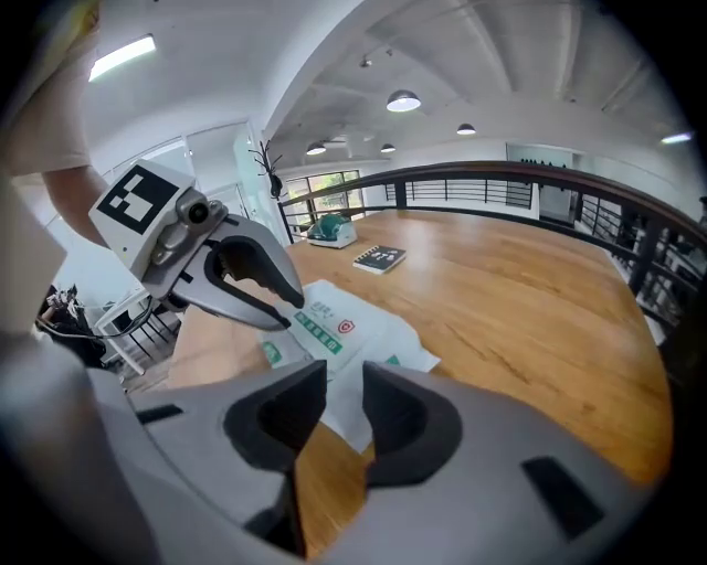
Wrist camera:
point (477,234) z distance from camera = 393mm
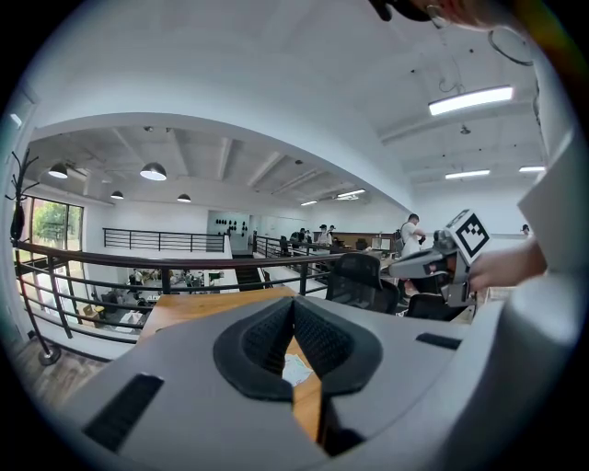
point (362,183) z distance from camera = 2150mm
